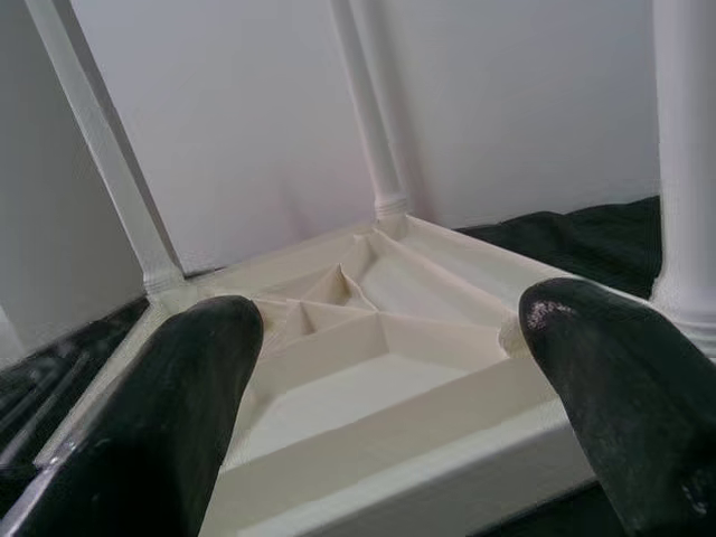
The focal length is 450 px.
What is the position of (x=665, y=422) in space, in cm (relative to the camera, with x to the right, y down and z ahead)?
(4.1, 2.1, 6.0)

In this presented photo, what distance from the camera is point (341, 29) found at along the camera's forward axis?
1.860ft

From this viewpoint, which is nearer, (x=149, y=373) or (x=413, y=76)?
(x=149, y=373)

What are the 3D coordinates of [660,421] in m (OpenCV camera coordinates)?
(0.040, 0.021, 0.060)

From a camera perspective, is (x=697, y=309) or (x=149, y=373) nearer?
(x=149, y=373)

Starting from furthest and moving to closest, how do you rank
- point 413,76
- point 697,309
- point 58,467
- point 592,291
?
point 413,76 > point 697,309 > point 592,291 > point 58,467

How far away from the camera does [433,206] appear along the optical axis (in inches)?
26.82

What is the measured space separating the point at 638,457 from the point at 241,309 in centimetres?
7.2

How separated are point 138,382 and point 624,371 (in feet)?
0.23

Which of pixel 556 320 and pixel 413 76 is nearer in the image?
pixel 556 320

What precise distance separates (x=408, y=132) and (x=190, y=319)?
2.063 ft

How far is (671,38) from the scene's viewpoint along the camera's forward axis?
7.48 inches

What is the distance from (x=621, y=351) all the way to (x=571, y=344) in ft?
0.04

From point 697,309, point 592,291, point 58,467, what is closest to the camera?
point 58,467

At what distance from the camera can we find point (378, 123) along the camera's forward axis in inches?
23.63

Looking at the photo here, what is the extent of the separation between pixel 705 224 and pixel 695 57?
0.228 ft

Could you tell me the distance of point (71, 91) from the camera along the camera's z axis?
461mm

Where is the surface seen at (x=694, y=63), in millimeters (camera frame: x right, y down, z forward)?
(139, -83, 187)

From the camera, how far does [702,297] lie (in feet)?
0.65

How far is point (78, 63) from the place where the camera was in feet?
1.46

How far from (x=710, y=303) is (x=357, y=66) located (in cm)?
49.3

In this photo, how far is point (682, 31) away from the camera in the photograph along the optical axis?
18.7cm

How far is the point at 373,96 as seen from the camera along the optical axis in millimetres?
592
